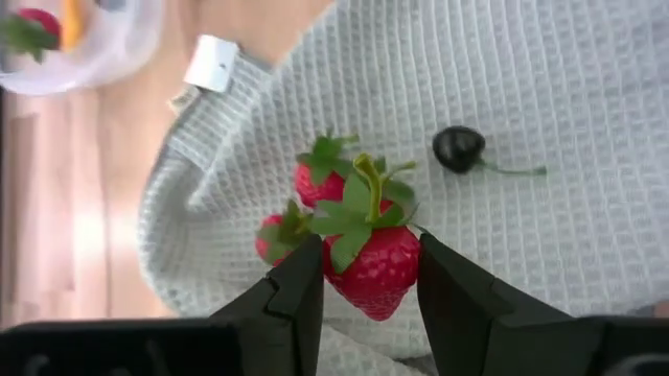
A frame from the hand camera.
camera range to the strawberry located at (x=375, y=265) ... 9.3 centimetres.
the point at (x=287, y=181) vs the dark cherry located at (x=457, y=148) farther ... The point at (x=287, y=181).
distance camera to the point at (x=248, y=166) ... 21.0 centimetres.
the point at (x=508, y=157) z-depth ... 17.3 centimetres.
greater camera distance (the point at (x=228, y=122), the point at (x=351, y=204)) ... The point at (x=228, y=122).
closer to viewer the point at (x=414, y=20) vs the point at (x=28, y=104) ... The point at (x=414, y=20).
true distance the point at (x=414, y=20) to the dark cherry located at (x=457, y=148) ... 8.4 centimetres.
